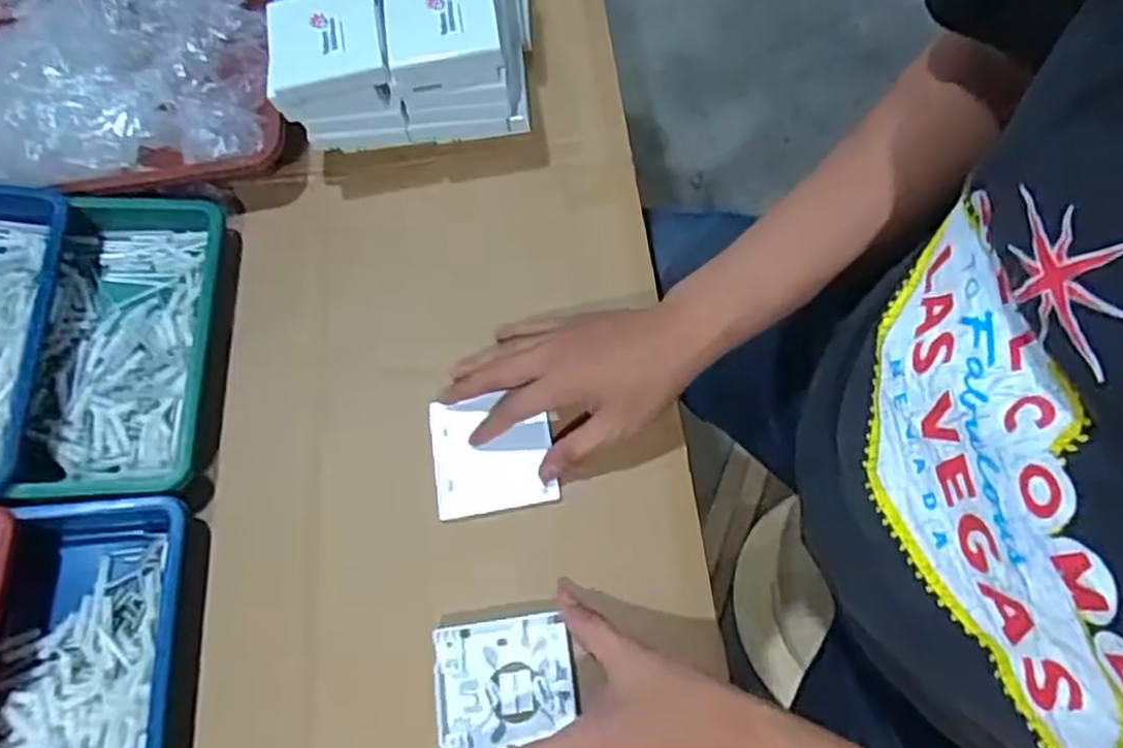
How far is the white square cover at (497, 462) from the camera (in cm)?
54.9
